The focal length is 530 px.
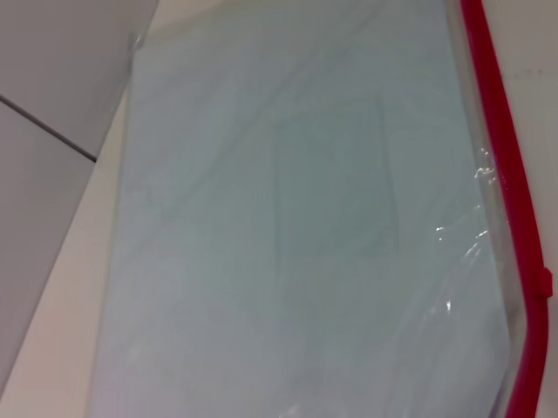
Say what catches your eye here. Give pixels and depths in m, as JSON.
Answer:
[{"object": "zipper", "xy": [506, 174], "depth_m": 0.249}, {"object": "bag", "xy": [288, 226], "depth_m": 0.293}]

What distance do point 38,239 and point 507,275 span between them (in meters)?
0.29

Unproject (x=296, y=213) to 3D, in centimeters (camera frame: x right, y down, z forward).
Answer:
(1.3, 0.1, 29.4)

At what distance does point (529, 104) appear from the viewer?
25.9 centimetres

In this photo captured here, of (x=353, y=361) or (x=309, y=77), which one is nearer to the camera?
(x=353, y=361)

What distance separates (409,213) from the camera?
262 mm

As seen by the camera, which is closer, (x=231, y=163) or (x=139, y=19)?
(x=231, y=163)

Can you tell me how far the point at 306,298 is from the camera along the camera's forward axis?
0.27 m

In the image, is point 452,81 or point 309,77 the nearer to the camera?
point 452,81

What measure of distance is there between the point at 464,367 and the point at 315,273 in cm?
8.3

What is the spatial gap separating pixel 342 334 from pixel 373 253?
1.67 inches

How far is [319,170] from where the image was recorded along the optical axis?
29.8cm

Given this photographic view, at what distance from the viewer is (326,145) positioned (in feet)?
0.99

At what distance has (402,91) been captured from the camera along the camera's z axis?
0.29m

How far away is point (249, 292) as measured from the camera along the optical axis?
287mm

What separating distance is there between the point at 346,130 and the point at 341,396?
5.65 inches

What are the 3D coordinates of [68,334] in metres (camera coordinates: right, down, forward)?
(-0.129, 0.078, 0.337)

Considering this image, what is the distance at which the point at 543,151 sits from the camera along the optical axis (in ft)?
0.81
